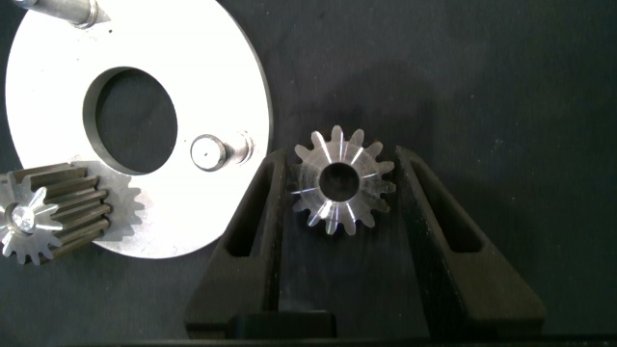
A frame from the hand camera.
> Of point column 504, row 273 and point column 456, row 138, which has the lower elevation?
Point column 456, row 138
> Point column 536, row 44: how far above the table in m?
Approximately 0.000 meters
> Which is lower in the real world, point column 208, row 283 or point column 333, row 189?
Point column 333, row 189
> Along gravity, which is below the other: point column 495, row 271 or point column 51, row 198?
Point column 51, row 198
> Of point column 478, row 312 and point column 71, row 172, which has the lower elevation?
Point column 71, row 172
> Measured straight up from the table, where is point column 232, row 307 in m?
Approximately 0.083 meters
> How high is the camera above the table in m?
Approximately 0.138 meters
